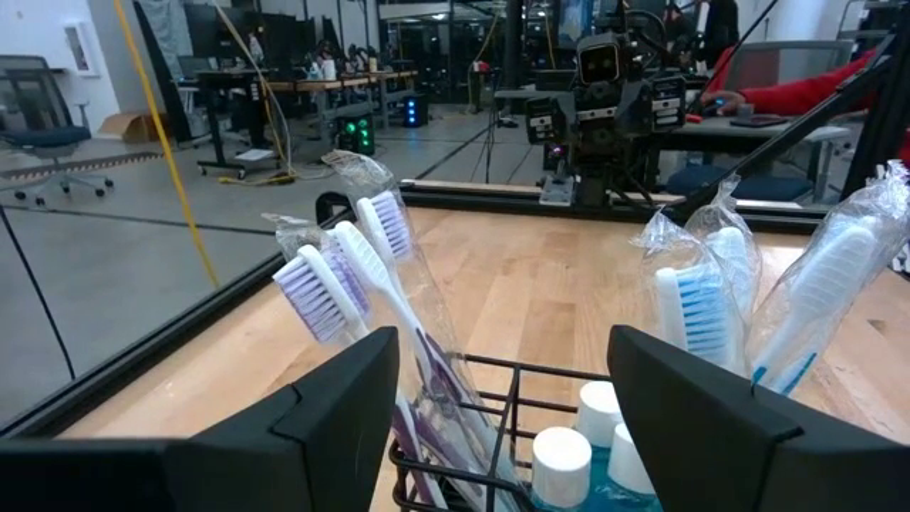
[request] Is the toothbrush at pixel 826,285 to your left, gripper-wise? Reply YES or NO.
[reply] NO
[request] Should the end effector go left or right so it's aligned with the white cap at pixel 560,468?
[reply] right
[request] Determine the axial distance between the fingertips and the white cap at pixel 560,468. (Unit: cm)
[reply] 3.7 cm
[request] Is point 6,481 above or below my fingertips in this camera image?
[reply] below
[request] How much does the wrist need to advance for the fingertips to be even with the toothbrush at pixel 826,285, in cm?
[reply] 4.5 cm
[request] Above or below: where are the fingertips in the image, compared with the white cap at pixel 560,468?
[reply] above
